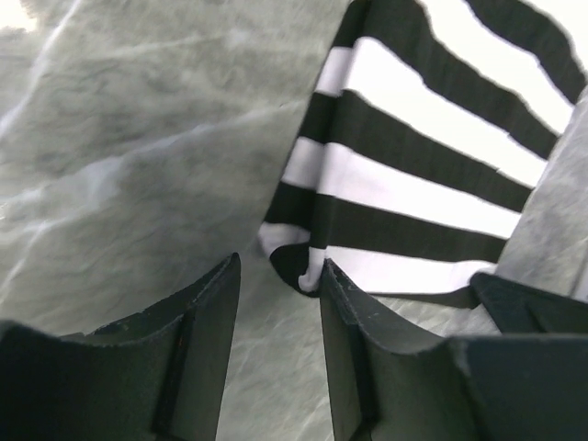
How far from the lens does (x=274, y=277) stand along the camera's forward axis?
16.7cm

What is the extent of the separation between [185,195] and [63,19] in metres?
0.062

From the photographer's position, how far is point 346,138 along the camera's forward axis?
14.7 cm

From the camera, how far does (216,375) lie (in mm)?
110

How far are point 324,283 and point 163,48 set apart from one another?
9.4 cm

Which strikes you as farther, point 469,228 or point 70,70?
point 469,228

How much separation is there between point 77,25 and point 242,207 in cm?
7.9

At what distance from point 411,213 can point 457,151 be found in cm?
4.5

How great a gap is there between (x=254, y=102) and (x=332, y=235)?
64mm

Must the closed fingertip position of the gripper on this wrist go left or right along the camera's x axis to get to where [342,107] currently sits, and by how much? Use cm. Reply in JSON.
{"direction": "right", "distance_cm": 2.6}

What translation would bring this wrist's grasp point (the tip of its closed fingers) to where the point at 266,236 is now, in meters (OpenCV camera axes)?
(-0.005, -0.012, 0.006)

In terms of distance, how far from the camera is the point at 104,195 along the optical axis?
0.385 feet

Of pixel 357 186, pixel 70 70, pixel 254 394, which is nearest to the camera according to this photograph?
pixel 70 70

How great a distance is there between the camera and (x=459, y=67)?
6.89 inches

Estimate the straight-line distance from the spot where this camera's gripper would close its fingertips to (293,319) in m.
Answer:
0.046

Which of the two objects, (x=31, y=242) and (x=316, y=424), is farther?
(x=316, y=424)

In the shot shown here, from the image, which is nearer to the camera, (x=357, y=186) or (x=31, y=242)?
(x=31, y=242)

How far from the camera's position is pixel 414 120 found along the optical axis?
0.554 ft

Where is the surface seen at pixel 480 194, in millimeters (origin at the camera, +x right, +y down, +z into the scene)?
(115, -18, 219)

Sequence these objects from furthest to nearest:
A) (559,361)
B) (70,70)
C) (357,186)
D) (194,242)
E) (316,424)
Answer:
(316,424), (357,186), (194,242), (70,70), (559,361)

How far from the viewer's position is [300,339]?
0.625 ft

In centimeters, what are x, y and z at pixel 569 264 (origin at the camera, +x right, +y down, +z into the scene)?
(30.1, 4.5, 38.7)

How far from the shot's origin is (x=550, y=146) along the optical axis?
0.244 metres

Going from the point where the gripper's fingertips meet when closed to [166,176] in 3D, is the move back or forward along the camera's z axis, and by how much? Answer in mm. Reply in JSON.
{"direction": "back", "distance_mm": 23}

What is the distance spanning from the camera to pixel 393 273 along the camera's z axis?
0.193m

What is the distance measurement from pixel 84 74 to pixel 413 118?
0.441 ft

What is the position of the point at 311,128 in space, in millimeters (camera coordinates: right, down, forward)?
(8, -39, 150)
